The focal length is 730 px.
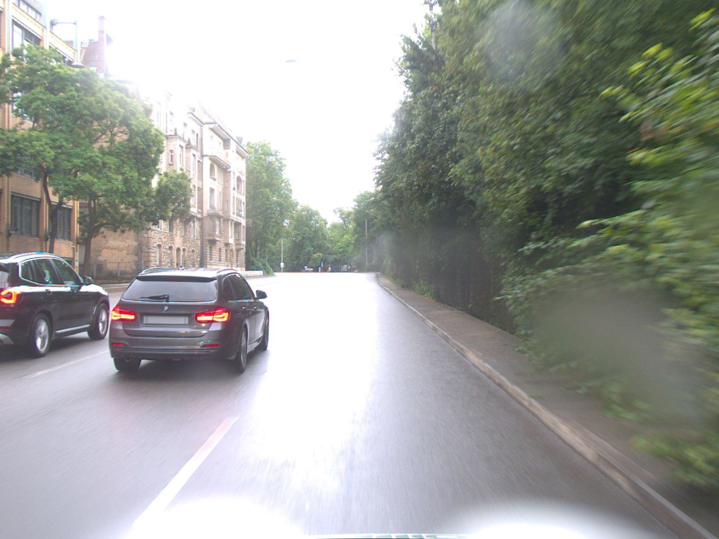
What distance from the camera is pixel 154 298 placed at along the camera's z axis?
9.01 metres

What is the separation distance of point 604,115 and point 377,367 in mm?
4825

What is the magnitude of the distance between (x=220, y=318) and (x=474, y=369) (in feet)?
13.0

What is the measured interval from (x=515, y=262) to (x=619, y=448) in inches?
267

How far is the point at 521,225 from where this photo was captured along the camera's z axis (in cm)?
1075

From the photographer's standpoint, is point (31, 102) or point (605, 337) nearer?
point (605, 337)

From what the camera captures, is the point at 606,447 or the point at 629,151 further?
the point at 629,151

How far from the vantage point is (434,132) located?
1986 cm

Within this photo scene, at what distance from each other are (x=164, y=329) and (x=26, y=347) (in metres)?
3.70

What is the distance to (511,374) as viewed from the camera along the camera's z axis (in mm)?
9473

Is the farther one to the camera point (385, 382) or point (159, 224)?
point (159, 224)

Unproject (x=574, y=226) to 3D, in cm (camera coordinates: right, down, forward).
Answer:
(323, -62, 1084)

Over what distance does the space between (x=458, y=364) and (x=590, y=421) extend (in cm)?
472

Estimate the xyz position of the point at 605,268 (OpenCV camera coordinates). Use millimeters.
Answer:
(2455, -5, 7182)

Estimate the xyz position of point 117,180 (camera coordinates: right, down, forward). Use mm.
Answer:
(-15368, -5416, 46460)

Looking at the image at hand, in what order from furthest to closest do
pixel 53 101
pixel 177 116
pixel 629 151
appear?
pixel 177 116 > pixel 53 101 > pixel 629 151

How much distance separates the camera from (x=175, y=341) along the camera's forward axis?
8927 mm

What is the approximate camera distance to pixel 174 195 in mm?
56326

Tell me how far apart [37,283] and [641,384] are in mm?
9653

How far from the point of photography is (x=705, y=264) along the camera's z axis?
12.6 ft

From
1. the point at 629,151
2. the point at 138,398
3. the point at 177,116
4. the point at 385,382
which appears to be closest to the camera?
the point at 629,151

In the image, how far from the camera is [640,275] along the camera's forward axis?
7156 millimetres

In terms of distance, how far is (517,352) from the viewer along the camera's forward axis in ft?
37.8
